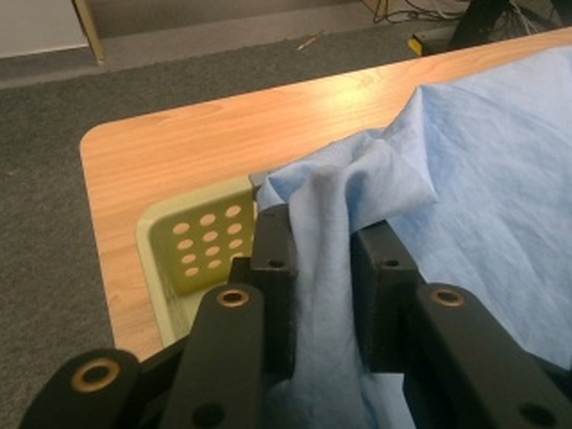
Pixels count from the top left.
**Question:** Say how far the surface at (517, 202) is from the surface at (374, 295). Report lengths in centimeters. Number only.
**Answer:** 7.0

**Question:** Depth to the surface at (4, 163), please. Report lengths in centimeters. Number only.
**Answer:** 102.8

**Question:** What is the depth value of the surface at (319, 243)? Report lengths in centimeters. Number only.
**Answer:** 8.7

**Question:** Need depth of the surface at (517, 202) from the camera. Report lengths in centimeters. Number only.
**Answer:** 11.7

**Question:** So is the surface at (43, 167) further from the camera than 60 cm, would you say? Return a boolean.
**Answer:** true

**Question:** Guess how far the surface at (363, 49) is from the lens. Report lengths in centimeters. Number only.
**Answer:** 149.9

